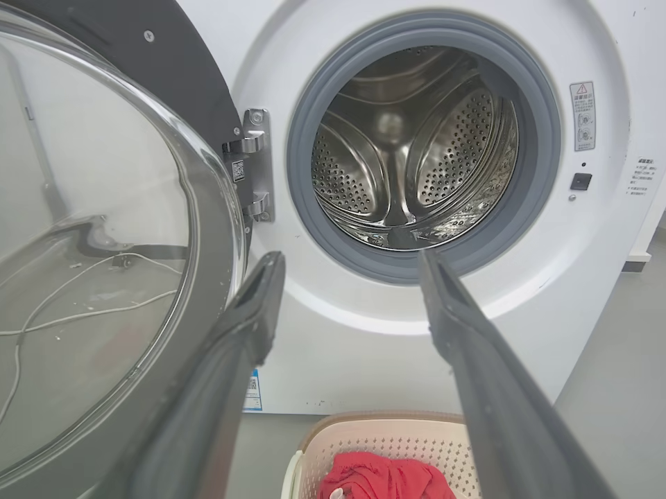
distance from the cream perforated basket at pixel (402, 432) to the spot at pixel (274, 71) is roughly 52 cm
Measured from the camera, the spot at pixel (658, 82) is 33 cm away.
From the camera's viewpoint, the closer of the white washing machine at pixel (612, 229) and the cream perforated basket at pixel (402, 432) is the white washing machine.
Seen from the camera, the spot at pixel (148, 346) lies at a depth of 32 cm.
